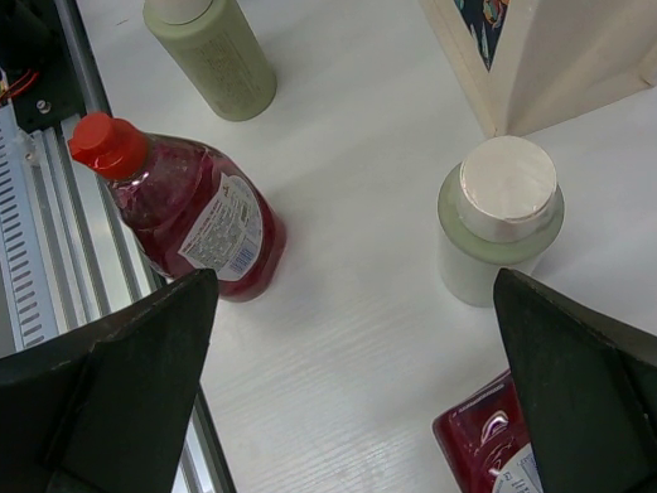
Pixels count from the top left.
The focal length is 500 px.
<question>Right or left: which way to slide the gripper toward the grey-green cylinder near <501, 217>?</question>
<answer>right</answer>
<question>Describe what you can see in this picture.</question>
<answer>Between your two dark gripper fingers is a white surface holding two grey-green bottles and two containers of dark red liquid, with metal rails on the left and part of a white, box-like object at the top right.</answer>
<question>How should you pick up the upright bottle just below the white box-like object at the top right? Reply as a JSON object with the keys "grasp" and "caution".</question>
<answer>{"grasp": "Close your fingers around opposite sides of the body, below the cap", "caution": "Grip gently, keep it upright and avoid bumping the white object beside it"}</answer>
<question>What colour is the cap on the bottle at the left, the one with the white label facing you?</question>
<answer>Bright red-orange</answer>
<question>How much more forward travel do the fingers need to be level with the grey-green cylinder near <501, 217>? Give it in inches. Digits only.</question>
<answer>2.8</answer>
